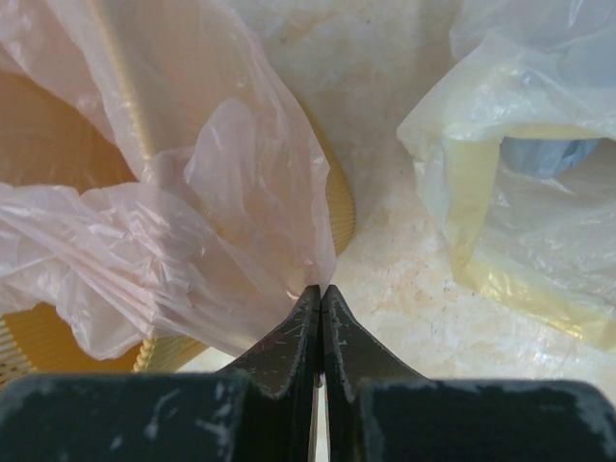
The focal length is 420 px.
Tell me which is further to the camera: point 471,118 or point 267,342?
point 471,118

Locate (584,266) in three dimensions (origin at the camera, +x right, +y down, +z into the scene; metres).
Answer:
(0.221, 0.028, 0.317)

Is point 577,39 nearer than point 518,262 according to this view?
Yes

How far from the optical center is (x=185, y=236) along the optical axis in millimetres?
131

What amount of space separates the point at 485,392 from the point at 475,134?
15.0 centimetres

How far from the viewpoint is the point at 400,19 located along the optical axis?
0.380 metres

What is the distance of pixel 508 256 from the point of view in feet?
1.059

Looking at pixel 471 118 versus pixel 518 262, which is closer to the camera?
pixel 471 118

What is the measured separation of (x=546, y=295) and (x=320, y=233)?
0.260m

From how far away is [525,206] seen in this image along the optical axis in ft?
1.005

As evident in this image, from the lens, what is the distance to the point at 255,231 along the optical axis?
0.478 feet

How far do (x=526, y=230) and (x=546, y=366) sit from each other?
13.4 cm

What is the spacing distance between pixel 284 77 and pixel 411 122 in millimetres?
275

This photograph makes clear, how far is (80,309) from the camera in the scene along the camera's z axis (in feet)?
0.604

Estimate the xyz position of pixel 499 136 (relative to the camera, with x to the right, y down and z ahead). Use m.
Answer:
(0.078, -0.039, 0.165)

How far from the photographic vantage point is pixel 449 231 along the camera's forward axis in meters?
0.298

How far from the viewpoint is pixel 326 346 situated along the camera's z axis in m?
0.090
